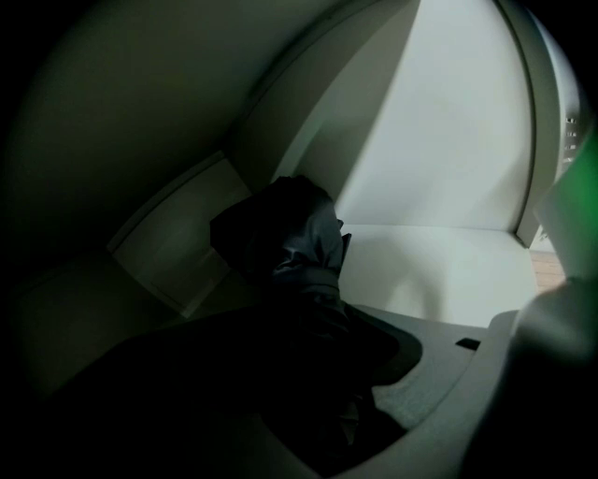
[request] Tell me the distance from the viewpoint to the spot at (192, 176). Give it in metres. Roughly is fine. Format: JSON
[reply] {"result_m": 0.22}
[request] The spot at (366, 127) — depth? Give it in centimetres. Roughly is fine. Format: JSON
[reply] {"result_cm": 10}
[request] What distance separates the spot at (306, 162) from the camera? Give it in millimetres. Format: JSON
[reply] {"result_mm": 161}
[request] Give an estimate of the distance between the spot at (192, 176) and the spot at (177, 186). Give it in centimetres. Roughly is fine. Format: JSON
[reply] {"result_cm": 3}
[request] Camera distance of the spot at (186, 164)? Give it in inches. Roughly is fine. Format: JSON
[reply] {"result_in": 7}
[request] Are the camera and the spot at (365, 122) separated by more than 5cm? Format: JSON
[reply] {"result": true}
